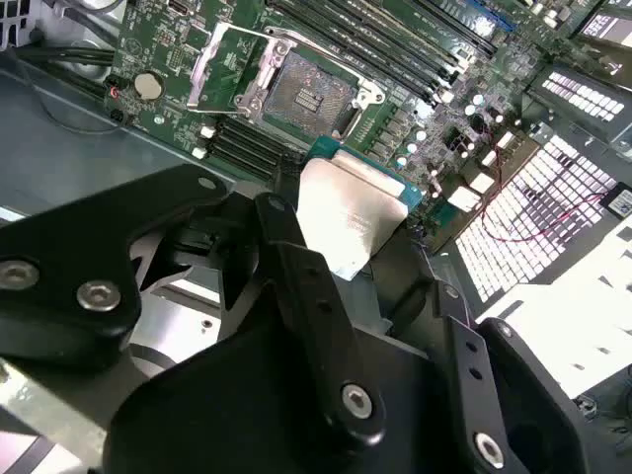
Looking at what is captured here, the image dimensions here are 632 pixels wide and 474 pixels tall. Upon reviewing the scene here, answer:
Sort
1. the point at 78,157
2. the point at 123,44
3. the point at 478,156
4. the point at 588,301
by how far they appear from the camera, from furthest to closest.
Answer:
the point at 588,301 → the point at 478,156 → the point at 123,44 → the point at 78,157

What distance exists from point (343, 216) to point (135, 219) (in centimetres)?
8.7

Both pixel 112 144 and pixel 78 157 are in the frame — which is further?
pixel 112 144

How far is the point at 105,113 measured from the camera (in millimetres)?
317

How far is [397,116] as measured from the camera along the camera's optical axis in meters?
0.307

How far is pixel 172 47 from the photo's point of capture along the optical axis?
0.945ft

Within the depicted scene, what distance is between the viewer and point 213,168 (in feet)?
1.124

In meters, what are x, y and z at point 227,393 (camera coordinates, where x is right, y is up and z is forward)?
(-0.014, -0.025, 0.063)

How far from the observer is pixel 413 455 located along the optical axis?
0.065 m

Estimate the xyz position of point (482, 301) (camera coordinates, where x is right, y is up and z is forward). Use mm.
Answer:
(120, -48, 279)

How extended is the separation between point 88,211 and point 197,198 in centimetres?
2.5

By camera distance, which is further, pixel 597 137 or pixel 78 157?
pixel 78 157

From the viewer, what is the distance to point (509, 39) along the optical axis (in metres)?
0.279

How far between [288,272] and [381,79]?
0.255m

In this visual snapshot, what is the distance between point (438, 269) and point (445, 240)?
0.038 m

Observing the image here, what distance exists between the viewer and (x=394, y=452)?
0.064m

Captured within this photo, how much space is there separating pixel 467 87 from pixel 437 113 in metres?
0.028

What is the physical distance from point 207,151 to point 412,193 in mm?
219

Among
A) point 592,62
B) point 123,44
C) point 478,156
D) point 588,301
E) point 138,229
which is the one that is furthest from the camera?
point 588,301

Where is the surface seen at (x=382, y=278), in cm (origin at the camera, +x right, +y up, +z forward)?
(2.5, -1.6, 14.6)

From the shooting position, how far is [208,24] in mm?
278

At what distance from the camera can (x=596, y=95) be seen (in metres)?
0.242

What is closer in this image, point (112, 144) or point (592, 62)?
point (592, 62)
